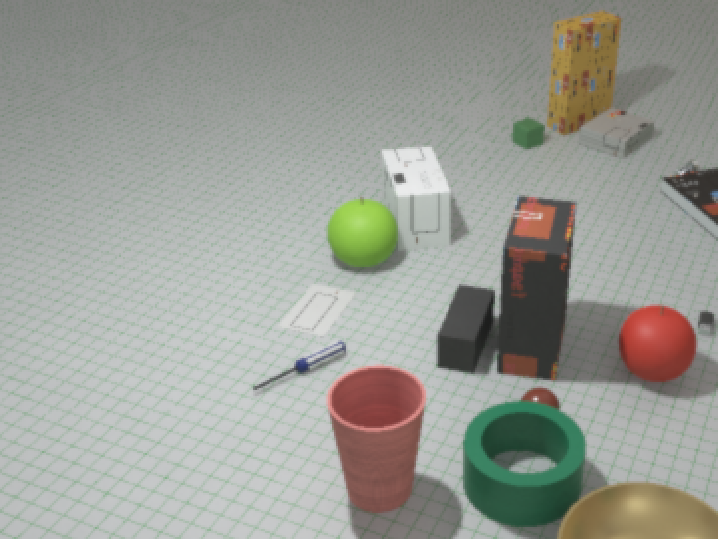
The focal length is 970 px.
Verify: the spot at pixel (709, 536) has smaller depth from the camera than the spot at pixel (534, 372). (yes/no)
yes
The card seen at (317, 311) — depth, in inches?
42.8 inches
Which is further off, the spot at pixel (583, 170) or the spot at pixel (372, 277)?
the spot at pixel (583, 170)
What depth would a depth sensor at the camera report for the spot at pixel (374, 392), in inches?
33.4 inches
